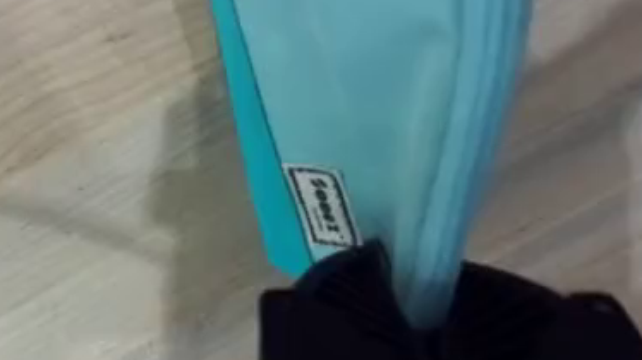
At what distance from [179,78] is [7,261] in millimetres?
94

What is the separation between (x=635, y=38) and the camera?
265 mm

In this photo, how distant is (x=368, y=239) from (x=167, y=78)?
8.7 centimetres

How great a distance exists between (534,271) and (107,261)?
197mm

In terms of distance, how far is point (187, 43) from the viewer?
208 mm

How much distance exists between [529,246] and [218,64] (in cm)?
16.9

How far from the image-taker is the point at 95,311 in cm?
24.0

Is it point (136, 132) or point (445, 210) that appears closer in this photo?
point (445, 210)

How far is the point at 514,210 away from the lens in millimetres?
285

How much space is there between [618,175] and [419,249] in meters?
0.164

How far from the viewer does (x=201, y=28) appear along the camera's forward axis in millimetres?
208

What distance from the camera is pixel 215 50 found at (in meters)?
0.212

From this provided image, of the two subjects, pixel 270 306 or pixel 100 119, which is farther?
pixel 100 119

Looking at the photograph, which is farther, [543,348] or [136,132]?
[136,132]

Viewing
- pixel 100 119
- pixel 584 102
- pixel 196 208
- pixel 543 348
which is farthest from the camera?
pixel 584 102

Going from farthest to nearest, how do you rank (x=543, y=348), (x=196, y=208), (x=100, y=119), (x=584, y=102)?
1. (x=584, y=102)
2. (x=196, y=208)
3. (x=100, y=119)
4. (x=543, y=348)

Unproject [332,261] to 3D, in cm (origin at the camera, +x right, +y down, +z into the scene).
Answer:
(0.3, 2.3, 17.2)

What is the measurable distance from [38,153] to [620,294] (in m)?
0.285

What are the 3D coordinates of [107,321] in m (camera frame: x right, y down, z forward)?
(-0.087, 0.057, 0.243)

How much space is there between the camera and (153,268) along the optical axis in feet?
0.786

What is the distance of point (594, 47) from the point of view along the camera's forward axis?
0.854 feet

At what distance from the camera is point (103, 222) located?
0.225m

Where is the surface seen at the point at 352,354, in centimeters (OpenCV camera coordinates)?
(0.7, 4.1, 14.5)
